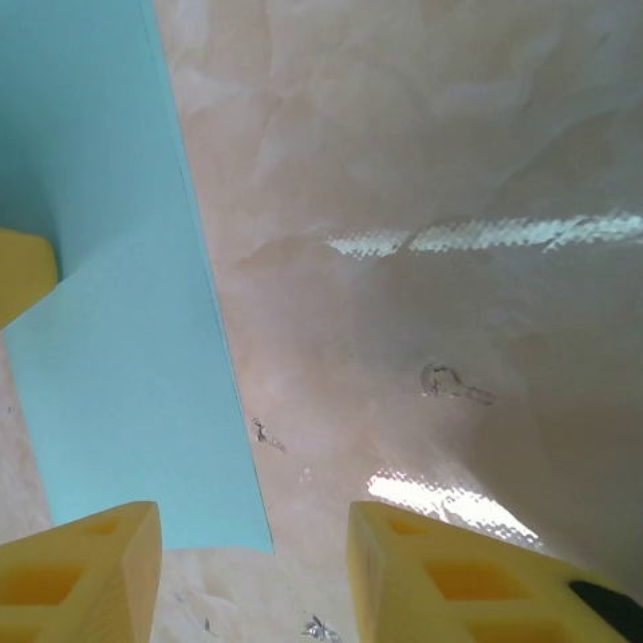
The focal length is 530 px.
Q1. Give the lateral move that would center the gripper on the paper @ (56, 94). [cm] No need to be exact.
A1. Left by 7 cm

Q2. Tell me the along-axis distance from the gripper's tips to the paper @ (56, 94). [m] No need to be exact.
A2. Approx. 0.13 m

